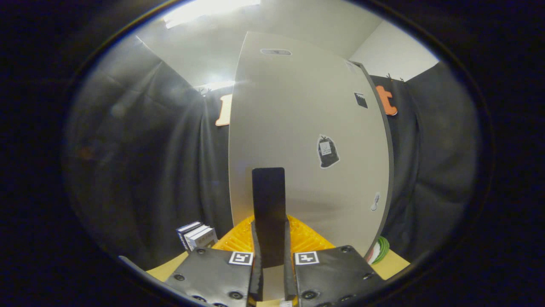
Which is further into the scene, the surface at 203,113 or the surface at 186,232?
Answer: The farther one is the surface at 203,113.
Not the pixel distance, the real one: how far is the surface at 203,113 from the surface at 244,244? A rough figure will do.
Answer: Somewhere around 111 cm.
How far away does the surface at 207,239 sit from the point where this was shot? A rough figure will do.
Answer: 46 cm or so.
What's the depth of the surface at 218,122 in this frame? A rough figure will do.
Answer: It's 91 cm away.
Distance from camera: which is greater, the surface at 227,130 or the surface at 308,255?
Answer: The surface at 227,130 is the more distant one.
